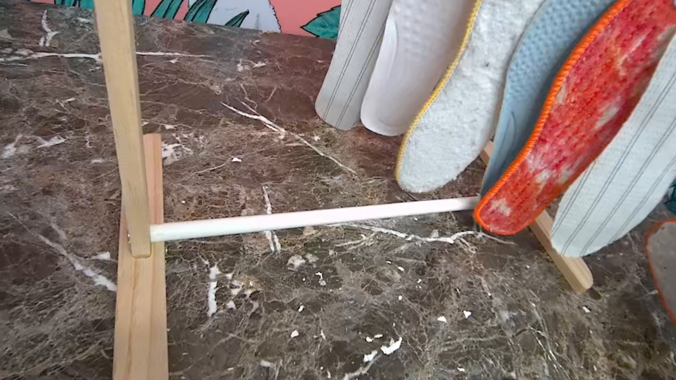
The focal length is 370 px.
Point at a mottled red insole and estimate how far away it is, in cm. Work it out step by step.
Location: (606, 75)
Edges: (554, 82), (622, 124)
Size in pixels = √((622 − 554)² + (124 − 82)²) = 80 px
True size ≈ 5.7 cm
Depth = focal length × true size ÷ size in pixels = 370 × 5.7 ÷ 80 = 26.4 cm
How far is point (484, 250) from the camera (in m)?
0.40
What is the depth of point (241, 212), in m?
0.34
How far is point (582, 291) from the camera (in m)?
0.40
